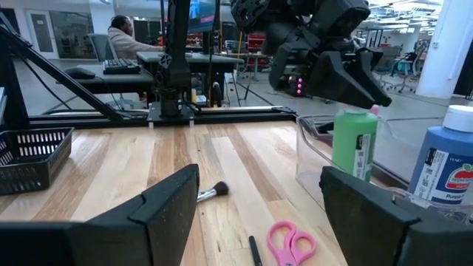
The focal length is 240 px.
Question: If someone behind the camera can't find the white cap at (459,117), should I say check to the left or right of the brush at (219,191)?
Answer: Right.

Question: Is the gripper's left side, from the camera's view, the side facing the white cap at (459,117)?
Answer: No.

Question: Scanning this photo from top to bottom, which of the white cap at (459,117) or the brush at (219,191) do you reach last?
Answer: The brush.

